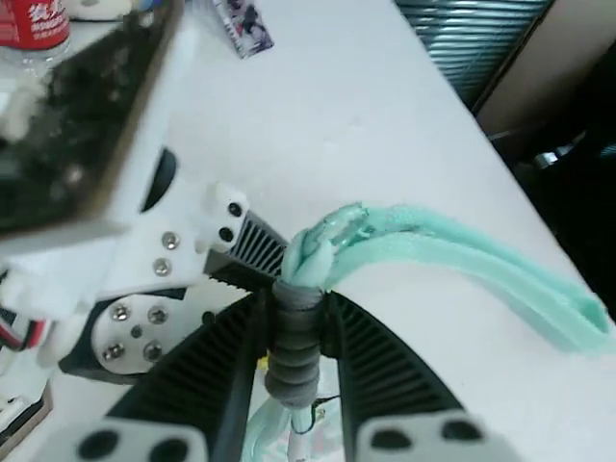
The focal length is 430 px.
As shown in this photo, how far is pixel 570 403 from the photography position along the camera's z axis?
414 millimetres

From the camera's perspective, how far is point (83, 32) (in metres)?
0.41

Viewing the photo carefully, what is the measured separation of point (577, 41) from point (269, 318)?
4.394 ft

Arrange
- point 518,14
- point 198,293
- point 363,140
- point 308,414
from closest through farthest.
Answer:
1. point 308,414
2. point 198,293
3. point 363,140
4. point 518,14

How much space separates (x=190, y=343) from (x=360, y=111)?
434 mm

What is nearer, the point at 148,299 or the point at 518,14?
the point at 148,299

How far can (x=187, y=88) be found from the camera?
42.6cm

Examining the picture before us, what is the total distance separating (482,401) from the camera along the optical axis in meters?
0.38

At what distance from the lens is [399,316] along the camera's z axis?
394mm

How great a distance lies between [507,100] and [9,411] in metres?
1.38

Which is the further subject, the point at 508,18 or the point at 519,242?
the point at 508,18

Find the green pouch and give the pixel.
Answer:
(463, 259)

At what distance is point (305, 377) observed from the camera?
0.14 metres

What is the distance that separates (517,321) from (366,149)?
0.24m

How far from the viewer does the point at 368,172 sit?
46.1 centimetres

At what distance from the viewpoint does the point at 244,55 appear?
46.6 cm

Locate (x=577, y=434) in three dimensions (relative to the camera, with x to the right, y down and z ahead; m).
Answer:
(0.241, 0.188, 0.401)

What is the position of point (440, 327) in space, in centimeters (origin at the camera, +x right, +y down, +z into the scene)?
(11.4, 9.0, 40.3)
